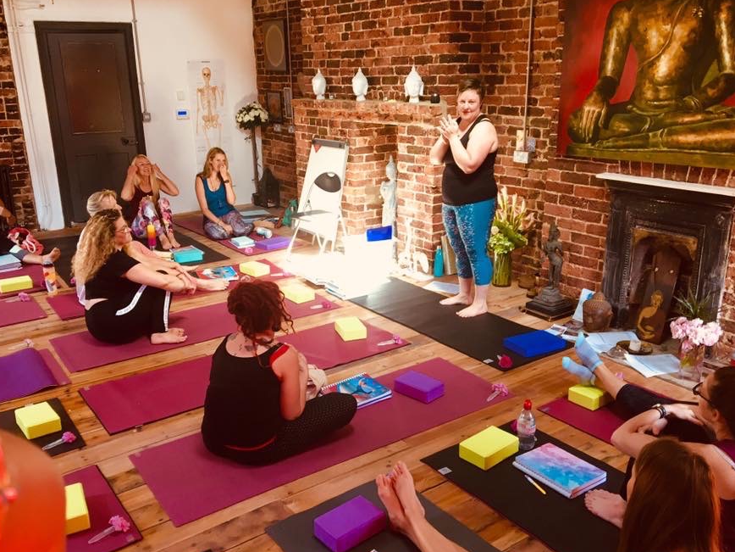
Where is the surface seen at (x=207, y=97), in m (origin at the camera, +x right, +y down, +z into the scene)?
(-1.96, -2.19, 7.96)

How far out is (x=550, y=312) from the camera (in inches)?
181

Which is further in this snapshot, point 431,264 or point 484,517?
point 431,264

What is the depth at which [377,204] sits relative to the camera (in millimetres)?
6466

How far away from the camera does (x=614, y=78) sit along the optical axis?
4233 mm

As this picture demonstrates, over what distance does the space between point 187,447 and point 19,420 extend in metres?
0.85

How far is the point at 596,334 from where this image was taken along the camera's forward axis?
4270 mm

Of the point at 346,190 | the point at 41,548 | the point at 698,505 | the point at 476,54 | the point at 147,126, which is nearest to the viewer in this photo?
the point at 41,548

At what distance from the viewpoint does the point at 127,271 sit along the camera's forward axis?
3.95 meters

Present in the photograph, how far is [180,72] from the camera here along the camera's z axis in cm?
767

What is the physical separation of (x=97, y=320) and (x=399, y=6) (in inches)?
136

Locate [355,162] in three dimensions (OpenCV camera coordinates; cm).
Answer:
(-12, -109, 622)

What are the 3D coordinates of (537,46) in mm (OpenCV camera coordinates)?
(1250, -1689, 4803)

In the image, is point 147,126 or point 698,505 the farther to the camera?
point 147,126

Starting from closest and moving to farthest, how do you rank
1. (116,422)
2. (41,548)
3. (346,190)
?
(41,548), (116,422), (346,190)

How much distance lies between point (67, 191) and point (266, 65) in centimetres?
280

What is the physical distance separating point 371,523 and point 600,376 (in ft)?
5.13

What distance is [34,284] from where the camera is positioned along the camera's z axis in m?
5.40

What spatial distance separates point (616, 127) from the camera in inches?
168

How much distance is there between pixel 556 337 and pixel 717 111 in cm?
161

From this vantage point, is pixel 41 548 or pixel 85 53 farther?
pixel 85 53

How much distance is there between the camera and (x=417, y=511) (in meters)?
2.36

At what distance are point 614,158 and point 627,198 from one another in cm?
29
